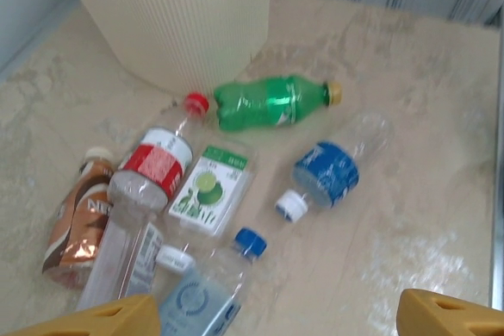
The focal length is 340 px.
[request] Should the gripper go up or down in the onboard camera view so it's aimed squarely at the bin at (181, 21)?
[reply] Shift up.
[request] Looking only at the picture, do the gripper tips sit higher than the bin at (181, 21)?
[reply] No.
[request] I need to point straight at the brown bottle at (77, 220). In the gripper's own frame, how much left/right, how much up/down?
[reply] To center the brown bottle at (77, 220) on the tool axis, the gripper moves 194 millimetres to the left and 106 millimetres down.
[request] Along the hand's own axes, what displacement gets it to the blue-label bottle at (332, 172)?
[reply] It's 59 millimetres to the right, 71 millimetres down and 248 millimetres forward in the gripper's frame.
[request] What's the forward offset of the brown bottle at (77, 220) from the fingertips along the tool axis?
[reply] 208 millimetres.
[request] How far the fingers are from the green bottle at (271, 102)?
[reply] Roughly 341 millimetres.
